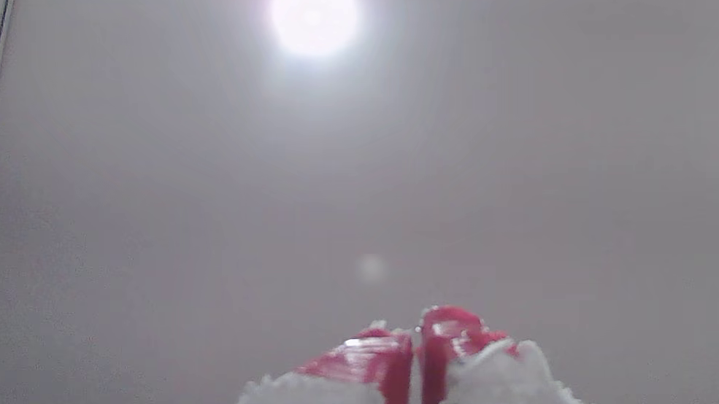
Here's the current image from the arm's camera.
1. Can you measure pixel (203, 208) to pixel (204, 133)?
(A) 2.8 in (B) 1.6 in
(A) 2.8 in
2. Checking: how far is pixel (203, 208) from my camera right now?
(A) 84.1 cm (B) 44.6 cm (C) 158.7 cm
(A) 84.1 cm
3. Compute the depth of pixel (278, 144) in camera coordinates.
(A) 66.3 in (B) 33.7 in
(B) 33.7 in
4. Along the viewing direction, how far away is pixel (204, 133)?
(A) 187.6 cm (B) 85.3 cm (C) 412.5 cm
(B) 85.3 cm
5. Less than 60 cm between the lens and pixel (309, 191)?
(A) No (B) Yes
(A) No
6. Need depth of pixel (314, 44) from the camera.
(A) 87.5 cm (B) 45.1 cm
(A) 87.5 cm
